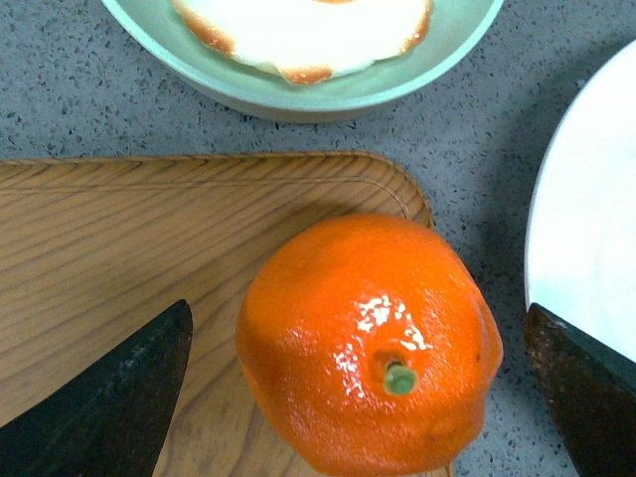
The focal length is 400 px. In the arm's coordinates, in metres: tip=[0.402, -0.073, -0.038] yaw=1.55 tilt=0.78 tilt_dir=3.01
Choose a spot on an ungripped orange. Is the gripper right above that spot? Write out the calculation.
Ungripped orange: at (368, 343)
Where the gripper would land: (357, 316)
Offset right in the picture ~ 0.000 m
Offset up in the picture ~ -0.007 m
Picture right, in the arm's axes = (cos(yaw), sin(yaw)) = (cos(1.55), sin(1.55)) = (0.021, 1.000)
Picture up, in the arm's axes = (-sin(yaw), cos(yaw)) = (-1.000, 0.021)
Move = offset right * picture right + offset up * picture up = 0.000 * (0.021, 1.000) + (-0.007) * (-1.000, 0.021) = (0.007, 0.000) m
New position = tip + move = (0.402, -0.073) + (0.007, 0.000) = (0.409, -0.073) m
Length of the move = sqrt(0.007**2 + 0.000**2) = 0.007 m
Lined up (within 0.02 m)? 0.007 < 0.02, so yes
